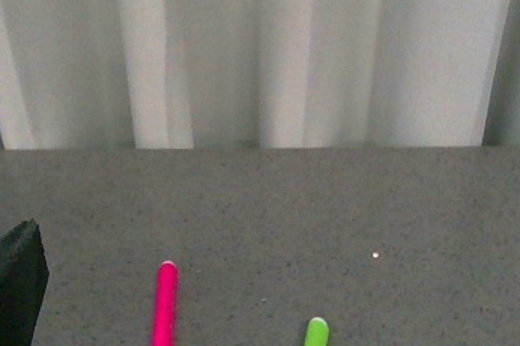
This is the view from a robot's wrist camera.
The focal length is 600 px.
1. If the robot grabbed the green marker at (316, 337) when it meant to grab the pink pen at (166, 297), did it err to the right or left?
right
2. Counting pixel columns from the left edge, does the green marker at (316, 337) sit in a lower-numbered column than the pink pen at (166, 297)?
no
